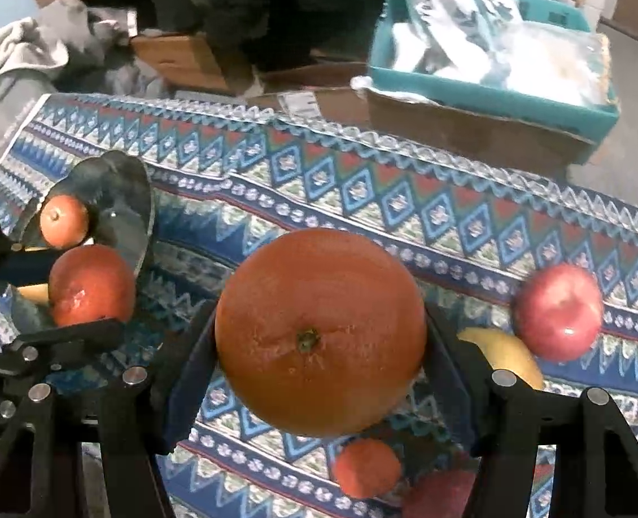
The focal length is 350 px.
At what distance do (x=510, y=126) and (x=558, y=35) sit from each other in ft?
0.48

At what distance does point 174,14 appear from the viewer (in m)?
0.51

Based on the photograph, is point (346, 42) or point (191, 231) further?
point (346, 42)

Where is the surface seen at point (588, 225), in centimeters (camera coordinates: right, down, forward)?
(24.1, -2.2, 24.4)

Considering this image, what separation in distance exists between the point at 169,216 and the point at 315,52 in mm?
627

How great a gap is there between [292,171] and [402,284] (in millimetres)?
235

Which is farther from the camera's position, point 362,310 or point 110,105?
point 110,105

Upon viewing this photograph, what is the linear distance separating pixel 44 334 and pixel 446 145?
50.4 cm

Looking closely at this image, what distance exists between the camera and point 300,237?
0.337 ft

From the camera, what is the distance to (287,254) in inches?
3.84

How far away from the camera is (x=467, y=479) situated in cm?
18.5

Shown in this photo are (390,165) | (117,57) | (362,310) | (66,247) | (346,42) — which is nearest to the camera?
(362,310)

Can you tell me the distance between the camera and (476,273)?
26.8 centimetres

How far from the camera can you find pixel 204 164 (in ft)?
1.15

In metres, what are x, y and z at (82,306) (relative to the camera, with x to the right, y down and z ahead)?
(-0.101, 0.023, 0.124)

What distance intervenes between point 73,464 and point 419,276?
0.863 feet

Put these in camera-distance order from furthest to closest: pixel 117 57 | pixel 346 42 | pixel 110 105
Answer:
1. pixel 117 57
2. pixel 346 42
3. pixel 110 105

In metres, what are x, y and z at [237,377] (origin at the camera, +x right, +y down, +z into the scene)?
(-0.022, 0.033, 0.090)

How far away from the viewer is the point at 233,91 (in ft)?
2.80

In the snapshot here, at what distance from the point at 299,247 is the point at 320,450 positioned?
20.8 cm

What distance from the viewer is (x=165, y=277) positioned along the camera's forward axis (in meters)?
0.29

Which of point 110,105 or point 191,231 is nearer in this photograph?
point 191,231

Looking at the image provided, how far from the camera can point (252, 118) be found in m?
0.34
